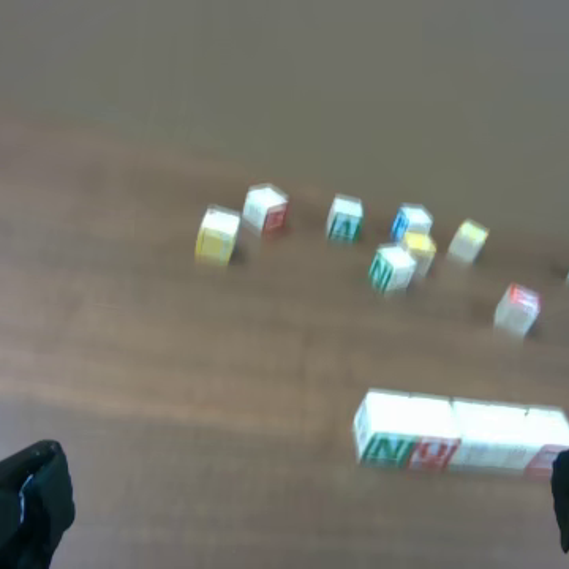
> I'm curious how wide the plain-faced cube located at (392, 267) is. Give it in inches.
Roughly 1.4 in.
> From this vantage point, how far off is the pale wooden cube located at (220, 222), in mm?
Roughly 439 mm.
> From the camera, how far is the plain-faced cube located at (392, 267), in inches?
Roughly 18.3 in.
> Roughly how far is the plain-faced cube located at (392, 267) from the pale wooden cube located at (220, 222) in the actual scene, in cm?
Roughly 15.8 cm.
